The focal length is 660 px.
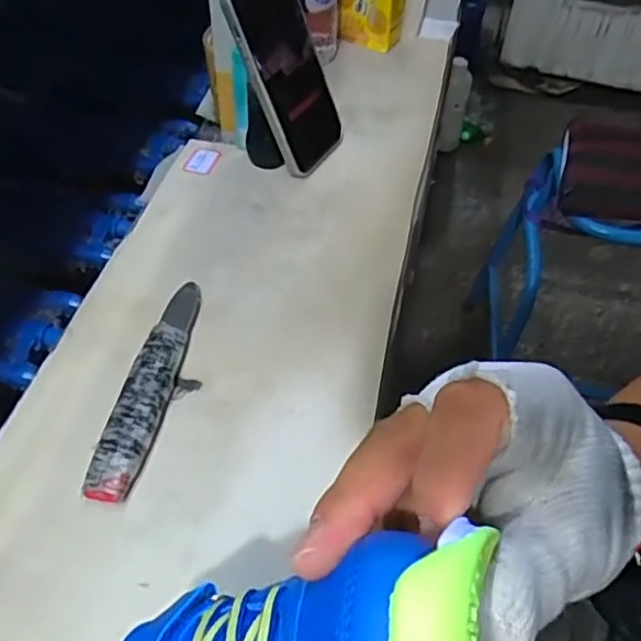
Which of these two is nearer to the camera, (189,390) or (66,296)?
(189,390)

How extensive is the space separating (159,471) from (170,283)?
0.522 feet

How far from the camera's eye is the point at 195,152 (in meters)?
0.592

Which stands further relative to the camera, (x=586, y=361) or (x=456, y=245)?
(x=456, y=245)

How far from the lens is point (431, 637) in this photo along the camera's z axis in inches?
5.88

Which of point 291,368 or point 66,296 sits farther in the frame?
point 66,296

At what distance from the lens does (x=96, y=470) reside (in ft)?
1.225

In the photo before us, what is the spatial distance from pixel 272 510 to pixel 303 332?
13.5 cm

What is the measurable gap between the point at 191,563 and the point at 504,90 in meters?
1.901

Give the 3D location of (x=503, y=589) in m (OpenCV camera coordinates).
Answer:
(0.048, 0.071, 0.174)

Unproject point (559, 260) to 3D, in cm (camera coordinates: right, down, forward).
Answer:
(53.8, -13.5, 148.0)

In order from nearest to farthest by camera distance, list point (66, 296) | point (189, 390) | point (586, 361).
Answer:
point (189, 390) < point (66, 296) < point (586, 361)

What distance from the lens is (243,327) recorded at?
1.525ft

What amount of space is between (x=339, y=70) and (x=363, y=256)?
251mm

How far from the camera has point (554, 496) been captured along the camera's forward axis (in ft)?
0.711

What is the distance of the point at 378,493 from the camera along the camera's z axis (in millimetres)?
198

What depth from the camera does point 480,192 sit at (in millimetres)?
1684

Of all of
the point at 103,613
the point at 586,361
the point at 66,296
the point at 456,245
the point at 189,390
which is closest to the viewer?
the point at 103,613

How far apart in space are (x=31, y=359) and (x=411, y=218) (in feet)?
1.089

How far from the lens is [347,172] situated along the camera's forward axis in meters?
0.569

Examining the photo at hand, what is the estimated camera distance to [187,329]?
1.447ft

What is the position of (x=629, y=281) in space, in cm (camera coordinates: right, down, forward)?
(69.5, -8.8, 147.8)

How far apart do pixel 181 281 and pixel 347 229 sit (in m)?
0.138
